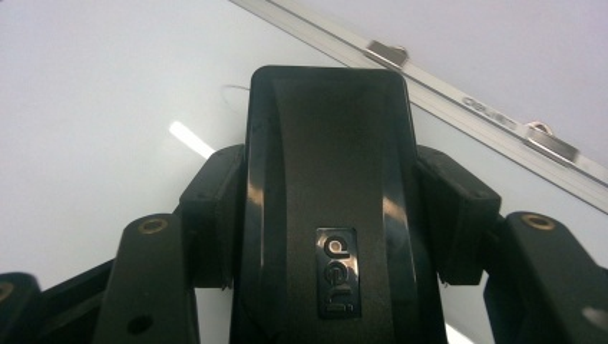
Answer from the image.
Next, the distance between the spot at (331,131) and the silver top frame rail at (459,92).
Approximately 2.8 in
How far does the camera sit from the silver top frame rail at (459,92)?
Approximately 5.1 in
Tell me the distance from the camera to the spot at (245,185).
Approximately 3.3 in
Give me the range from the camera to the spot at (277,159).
Approximately 3.4 in
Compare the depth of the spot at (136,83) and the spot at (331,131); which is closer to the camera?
The spot at (331,131)
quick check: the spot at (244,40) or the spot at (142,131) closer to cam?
The spot at (142,131)
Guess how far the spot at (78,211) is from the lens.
Approximately 4.2 in
